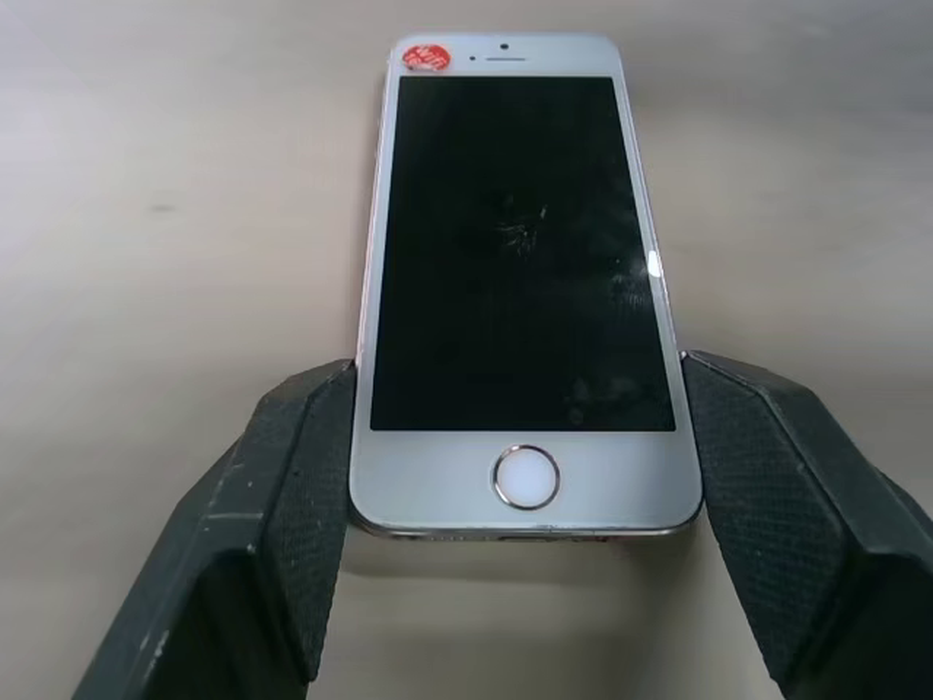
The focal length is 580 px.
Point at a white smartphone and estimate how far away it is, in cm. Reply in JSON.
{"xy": [522, 411], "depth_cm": 9.6}
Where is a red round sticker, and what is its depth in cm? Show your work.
Position in the image: (426, 57)
Edges: (403, 55), (451, 58)
Span in pixels = sqrt((451 - 403)^2 + (58 - 55)^2) = 48 px
Physical span ≈ 1.1 cm
Depth = focal length * physical span / span in pixels = 580 * 1.1 / 48 = 13.3 cm
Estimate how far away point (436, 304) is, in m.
0.106
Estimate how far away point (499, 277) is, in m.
0.110
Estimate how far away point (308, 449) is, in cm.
7.2
